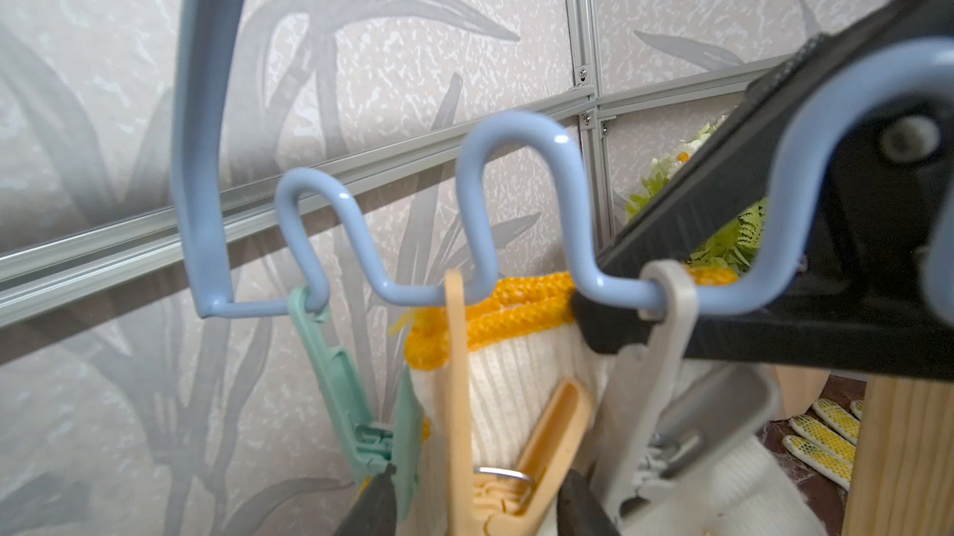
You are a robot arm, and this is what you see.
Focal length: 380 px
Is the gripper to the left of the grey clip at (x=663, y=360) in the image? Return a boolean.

true

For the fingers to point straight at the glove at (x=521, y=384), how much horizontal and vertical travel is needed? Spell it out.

right by zero inches / up by one inch

